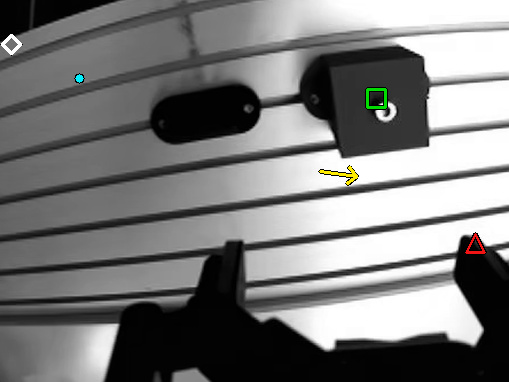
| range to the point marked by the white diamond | 385 millimeters |
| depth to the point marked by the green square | 322 millimeters |
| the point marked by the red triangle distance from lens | 149 millimeters |
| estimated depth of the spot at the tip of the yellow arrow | 426 millimeters |
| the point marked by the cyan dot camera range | 398 millimeters |
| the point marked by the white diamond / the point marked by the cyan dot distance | 89 millimeters |
